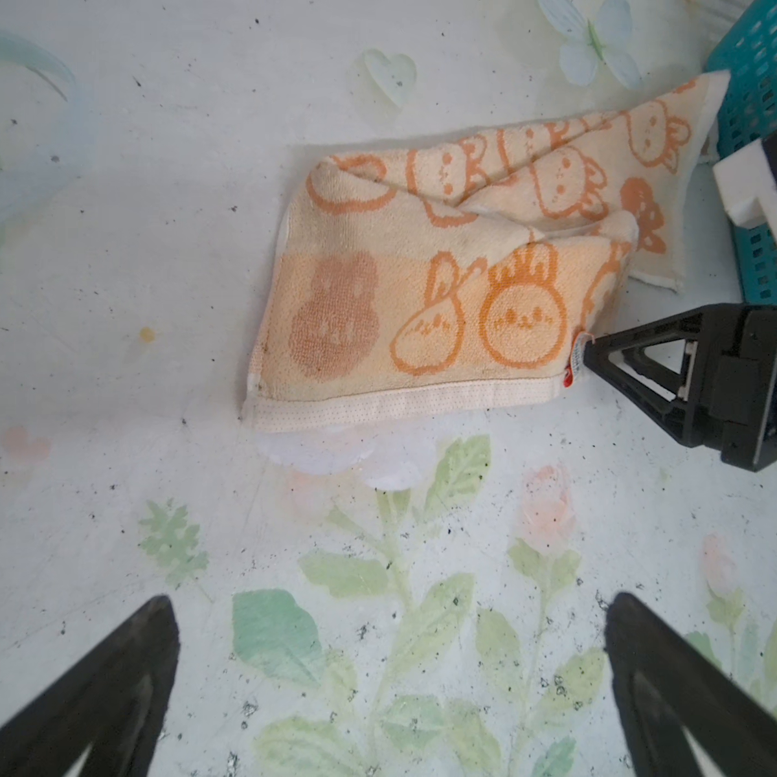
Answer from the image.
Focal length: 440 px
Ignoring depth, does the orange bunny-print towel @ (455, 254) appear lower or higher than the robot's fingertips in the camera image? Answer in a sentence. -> In the camera image, the orange bunny-print towel @ (455, 254) appears higher than the robot's fingertips.
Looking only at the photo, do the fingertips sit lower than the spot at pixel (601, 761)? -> No.
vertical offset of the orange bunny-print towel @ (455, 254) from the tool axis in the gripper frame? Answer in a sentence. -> In the tool frame, the up-or-down offset from the tool line to the orange bunny-print towel is 3.5 centimetres up.
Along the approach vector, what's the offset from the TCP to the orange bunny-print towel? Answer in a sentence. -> The axial distance from the jaws to the orange bunny-print towel is 17.9 centimetres.
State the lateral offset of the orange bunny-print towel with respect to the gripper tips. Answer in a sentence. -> To line the gripper up with the orange bunny-print towel, it needs to move 3.6 centimetres right.
